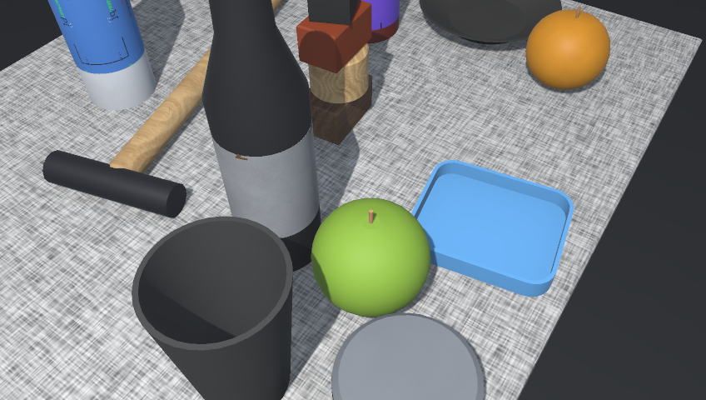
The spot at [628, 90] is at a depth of 21.8 inches.
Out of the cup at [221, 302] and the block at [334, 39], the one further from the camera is the block.
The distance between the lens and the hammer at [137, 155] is 18.7 inches.
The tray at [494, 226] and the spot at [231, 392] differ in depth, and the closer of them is the spot at [231, 392].
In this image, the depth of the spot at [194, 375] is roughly 11.9 inches.
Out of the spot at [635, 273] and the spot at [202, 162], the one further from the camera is the spot at [635, 273].
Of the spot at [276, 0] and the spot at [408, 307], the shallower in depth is the spot at [408, 307].
